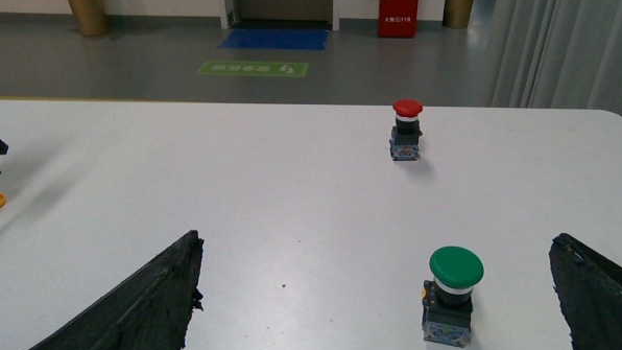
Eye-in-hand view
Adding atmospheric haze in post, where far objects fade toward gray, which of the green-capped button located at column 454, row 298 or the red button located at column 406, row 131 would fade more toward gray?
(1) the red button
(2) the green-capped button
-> 1
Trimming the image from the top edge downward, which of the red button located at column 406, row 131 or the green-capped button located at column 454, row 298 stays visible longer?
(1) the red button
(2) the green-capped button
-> 2
